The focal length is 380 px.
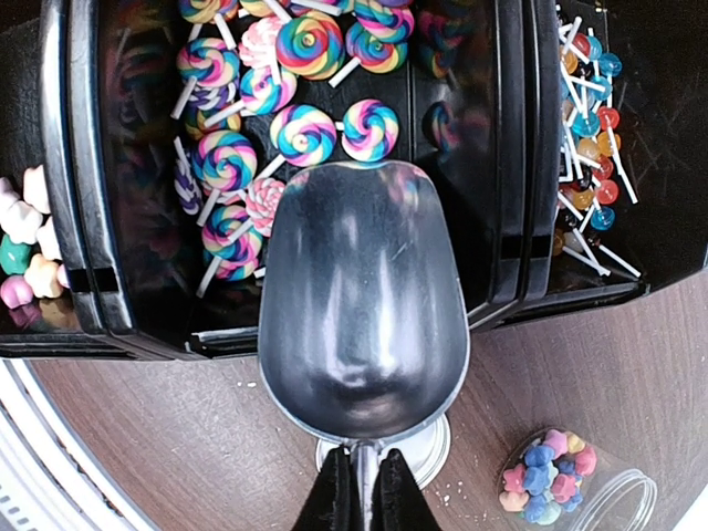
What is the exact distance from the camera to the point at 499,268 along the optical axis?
0.340 feet

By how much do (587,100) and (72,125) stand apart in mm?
207

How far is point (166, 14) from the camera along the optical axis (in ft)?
0.332

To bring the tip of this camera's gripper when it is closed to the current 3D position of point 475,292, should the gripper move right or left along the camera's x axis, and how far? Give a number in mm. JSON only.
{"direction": "right", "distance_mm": 35}

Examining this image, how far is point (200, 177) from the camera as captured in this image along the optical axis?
135 millimetres

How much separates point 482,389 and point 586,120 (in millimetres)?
181

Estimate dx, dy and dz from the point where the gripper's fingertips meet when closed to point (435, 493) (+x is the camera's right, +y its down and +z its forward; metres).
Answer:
(0.054, 0.114, 0.143)

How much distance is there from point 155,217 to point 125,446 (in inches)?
6.70

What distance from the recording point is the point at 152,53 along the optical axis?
0.315 ft

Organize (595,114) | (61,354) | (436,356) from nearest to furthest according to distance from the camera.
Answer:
1. (436,356)
2. (61,354)
3. (595,114)

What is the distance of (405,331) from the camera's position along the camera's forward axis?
10.1cm

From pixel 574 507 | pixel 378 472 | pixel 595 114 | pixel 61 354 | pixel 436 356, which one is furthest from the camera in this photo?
pixel 574 507

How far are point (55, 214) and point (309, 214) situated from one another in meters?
0.075

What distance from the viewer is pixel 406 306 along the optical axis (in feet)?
0.341

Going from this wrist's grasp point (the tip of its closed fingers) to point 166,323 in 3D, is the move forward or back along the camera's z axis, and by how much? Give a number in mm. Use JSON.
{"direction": "forward", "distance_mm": 18}

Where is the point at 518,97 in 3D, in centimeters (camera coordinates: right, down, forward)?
(4.2, -4.4, 8.7)

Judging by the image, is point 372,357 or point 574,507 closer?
point 372,357

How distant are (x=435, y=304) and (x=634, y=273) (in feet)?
0.453

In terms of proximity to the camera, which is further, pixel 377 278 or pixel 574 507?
pixel 574 507

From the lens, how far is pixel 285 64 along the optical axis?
0.411ft

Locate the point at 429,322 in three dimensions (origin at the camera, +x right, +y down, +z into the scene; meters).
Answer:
(0.019, 0.017, 0.103)

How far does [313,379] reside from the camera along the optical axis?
0.309 feet

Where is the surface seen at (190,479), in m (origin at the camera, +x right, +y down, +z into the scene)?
(-0.107, 0.137, 0.194)

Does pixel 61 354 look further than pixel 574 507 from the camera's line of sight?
No

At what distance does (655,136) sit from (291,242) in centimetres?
18.6

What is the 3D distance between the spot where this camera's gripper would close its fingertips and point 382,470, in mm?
16

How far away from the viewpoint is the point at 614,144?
16.3 centimetres
